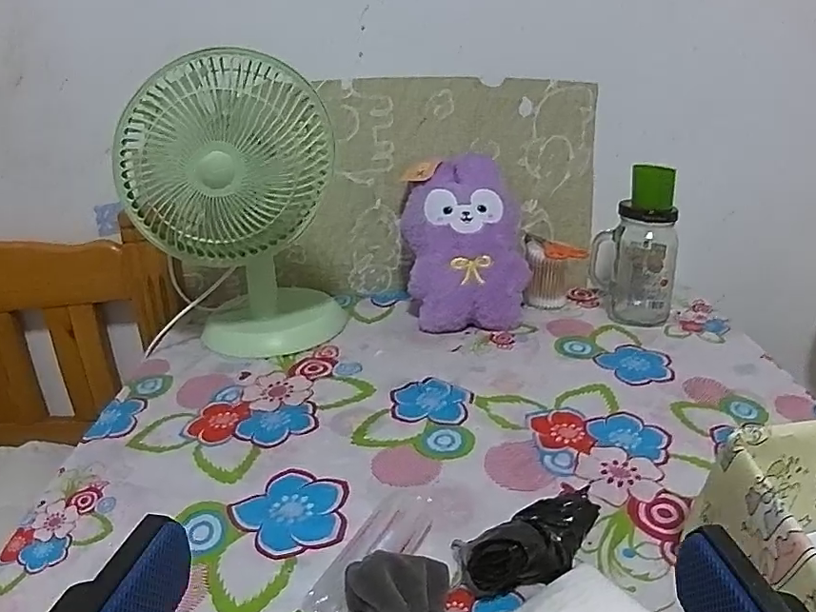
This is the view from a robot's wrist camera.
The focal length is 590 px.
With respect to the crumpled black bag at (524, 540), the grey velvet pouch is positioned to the left in the frame.
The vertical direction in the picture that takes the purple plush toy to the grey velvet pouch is down.
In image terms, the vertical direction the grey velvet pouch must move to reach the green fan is up.
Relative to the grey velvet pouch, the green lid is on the right in the image.
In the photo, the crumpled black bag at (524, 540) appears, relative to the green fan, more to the right.
